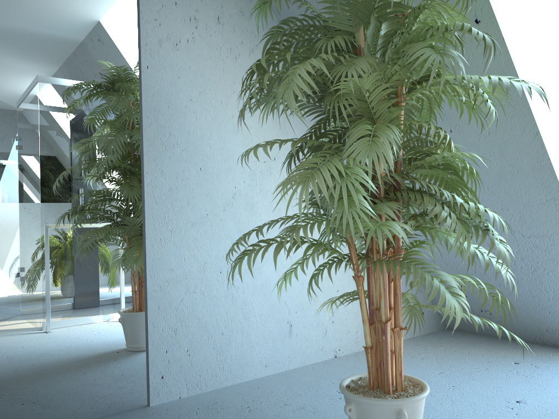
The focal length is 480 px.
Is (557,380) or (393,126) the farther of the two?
(557,380)

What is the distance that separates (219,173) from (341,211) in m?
1.35

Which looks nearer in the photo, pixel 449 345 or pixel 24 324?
pixel 24 324

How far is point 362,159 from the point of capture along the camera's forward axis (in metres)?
1.26

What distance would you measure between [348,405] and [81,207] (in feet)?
4.37

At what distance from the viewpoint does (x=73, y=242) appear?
2.02m

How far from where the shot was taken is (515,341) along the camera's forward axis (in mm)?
3068

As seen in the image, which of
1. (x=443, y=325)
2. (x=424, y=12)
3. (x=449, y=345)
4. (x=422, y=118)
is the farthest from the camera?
(x=443, y=325)

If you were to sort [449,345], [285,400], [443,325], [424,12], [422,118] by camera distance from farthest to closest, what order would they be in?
[443,325]
[449,345]
[285,400]
[422,118]
[424,12]

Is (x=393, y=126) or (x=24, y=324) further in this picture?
(x=24, y=324)

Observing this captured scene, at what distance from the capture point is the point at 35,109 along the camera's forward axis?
6.41 ft

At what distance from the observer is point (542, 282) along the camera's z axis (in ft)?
8.75

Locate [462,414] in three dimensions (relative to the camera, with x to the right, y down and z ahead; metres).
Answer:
(0.74, 0.83, 1.95)

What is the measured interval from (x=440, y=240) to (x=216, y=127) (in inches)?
53.3

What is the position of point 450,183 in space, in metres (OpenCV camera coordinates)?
(0.56, -0.09, 1.60)

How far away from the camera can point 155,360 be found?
2189 millimetres

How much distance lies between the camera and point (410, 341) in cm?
318

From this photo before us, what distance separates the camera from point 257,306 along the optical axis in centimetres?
254

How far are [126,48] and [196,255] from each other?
1007mm

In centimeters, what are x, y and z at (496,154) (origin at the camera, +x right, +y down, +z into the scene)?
(105, -27, 235)

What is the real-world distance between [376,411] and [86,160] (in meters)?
1.51

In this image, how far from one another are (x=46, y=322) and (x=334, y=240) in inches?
49.8

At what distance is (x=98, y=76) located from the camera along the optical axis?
2112 millimetres
